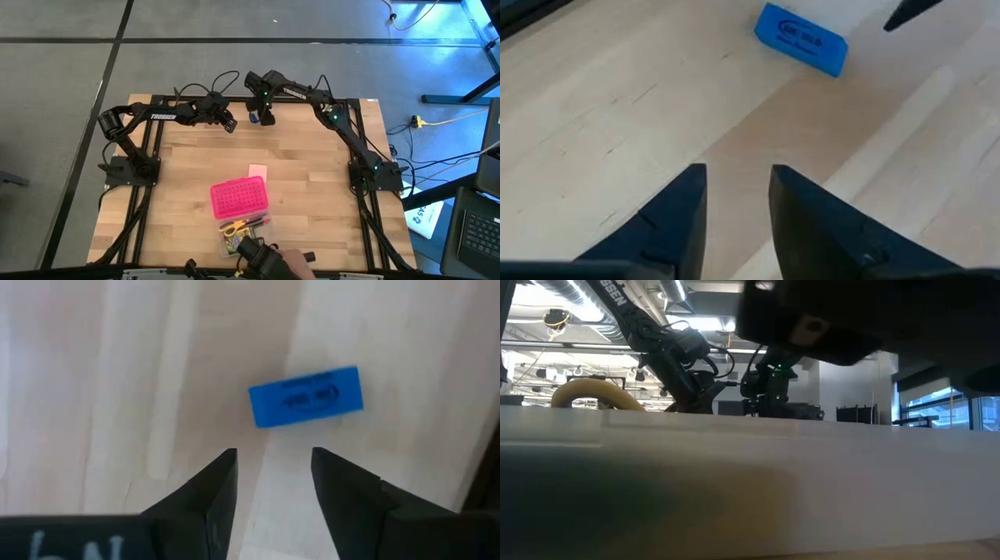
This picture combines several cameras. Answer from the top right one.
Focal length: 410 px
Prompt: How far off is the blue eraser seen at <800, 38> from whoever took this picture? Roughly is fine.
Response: 21 cm.

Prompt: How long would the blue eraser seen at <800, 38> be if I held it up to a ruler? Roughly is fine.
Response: 5 cm.

